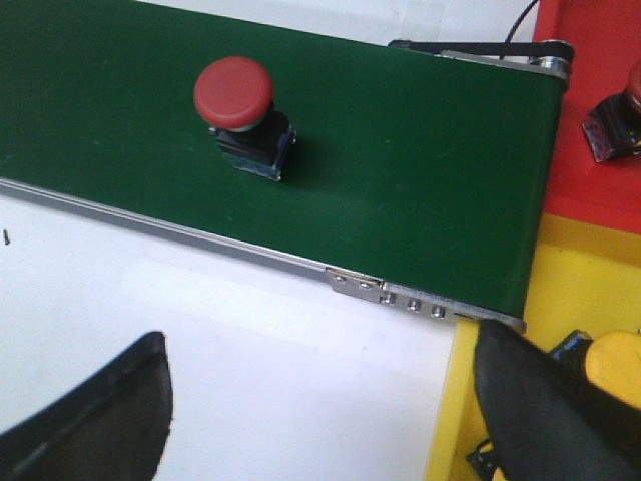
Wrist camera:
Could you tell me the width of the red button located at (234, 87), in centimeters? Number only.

3.6

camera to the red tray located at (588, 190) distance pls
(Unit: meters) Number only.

0.346

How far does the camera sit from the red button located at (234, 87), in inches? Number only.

9.0

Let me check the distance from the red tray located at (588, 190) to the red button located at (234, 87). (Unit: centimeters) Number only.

25.9

